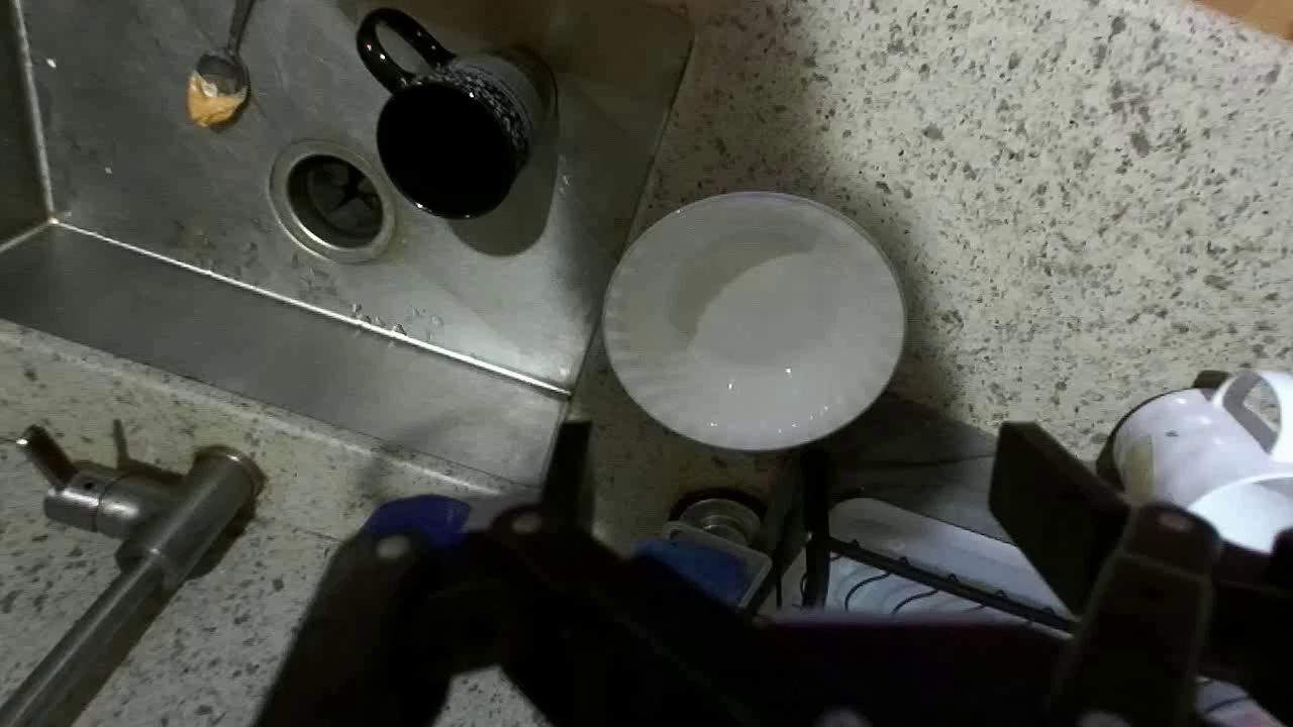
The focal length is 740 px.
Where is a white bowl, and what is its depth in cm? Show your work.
Location: (752, 316)
Endpoints: (603, 321), (904, 321)
Span in pixels = 904 − 603 = 301 px
Actual span ≈ 17.9 cm
Distance = focal length × actual span / span in pixels = 740 × 17.9 / 301 = 44.0 cm
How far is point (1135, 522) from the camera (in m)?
0.116
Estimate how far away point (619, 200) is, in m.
0.594
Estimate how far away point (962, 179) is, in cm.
42.6
